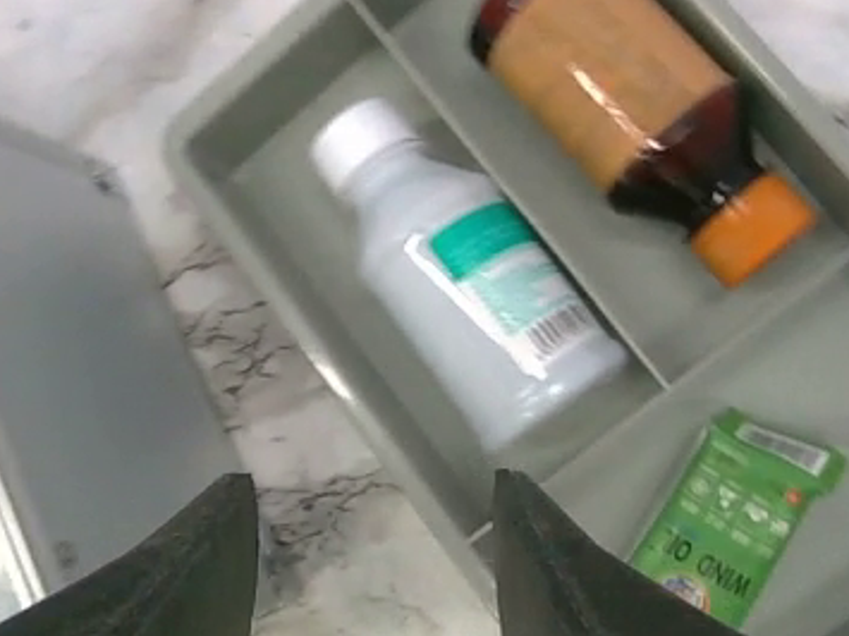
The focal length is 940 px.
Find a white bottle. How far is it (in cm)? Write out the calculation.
Location: (455, 261)
Edge pixels: (347, 111), (560, 405)
Size in the image = sqrt((560 - 347)^2 + (405 - 111)^2) = 363 px
Real size: about 9.8 cm
Depth = focal length * real size / size in the image = 940 * 9.8 / 363 = 25.4 cm
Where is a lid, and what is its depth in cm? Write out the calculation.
Location: (369, 127)
Edge pixels: (319, 169), (397, 113)
Size in the image = sqrt((397 - 319)^2 + (169 - 113)^2) = 96 px
Real size: about 2.6 cm
Depth = focal length * real size / size in the image = 940 * 2.6 / 96 = 25.5 cm
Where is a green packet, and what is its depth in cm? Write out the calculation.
Location: (721, 534)
Edge pixels: (682, 479), (787, 541)
Size in the image = sqrt((787 - 682)^2 + (541 - 479)^2) = 122 px
Real size: about 3.0 cm
Depth = focal length * real size / size in the image = 940 * 3.0 / 122 = 23.1 cm
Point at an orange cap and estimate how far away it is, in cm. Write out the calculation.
Location: (768, 213)
Edge pixels: (709, 265), (794, 192)
Size in the image = sqrt((794 - 709)^2 + (265 - 192)^2) = 112 px
Real size: about 2.7 cm
Depth = focal length * real size / size in the image = 940 * 2.7 / 112 = 22.7 cm
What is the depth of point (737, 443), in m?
0.242
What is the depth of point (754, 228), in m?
0.231
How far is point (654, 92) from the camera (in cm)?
23.0
